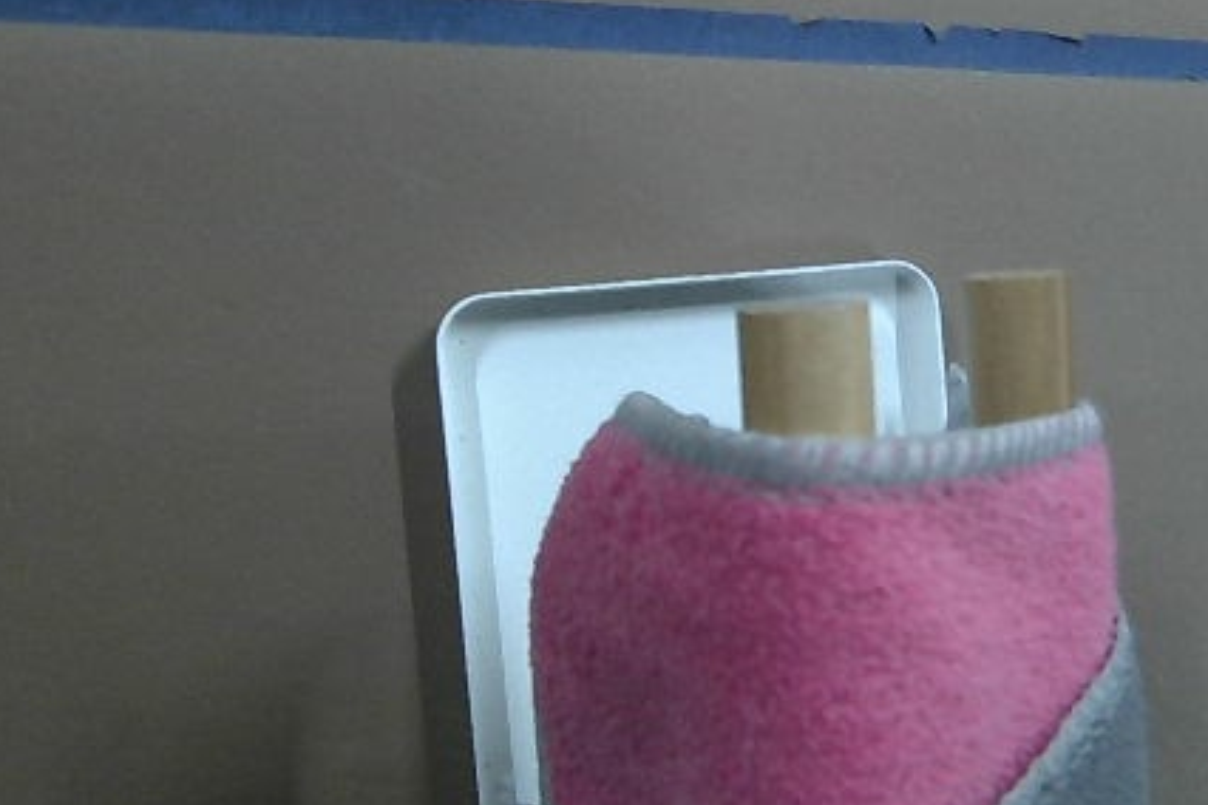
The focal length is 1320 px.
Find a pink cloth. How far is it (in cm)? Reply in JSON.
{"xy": [795, 678], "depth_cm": 15.2}
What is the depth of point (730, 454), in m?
0.15
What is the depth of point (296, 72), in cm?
25.6
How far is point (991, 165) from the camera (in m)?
0.30
